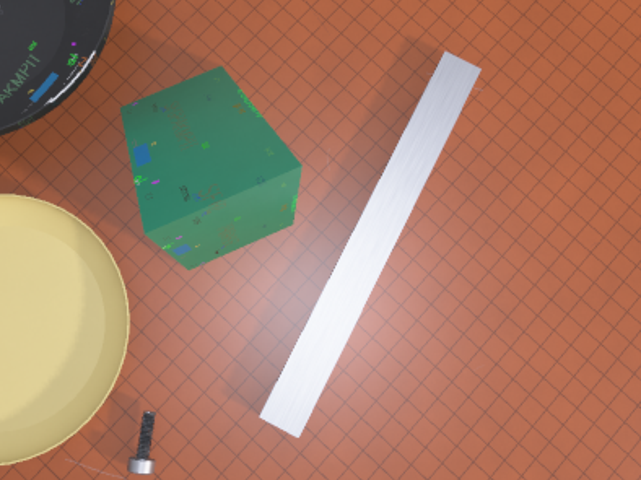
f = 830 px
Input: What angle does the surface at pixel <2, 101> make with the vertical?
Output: 58 deg.
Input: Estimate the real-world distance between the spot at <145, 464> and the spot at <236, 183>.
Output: 20 centimetres.
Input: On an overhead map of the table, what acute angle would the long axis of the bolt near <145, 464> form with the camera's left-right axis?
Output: 83 deg.
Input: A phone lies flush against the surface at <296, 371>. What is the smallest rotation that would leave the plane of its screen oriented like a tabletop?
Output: 0 deg.
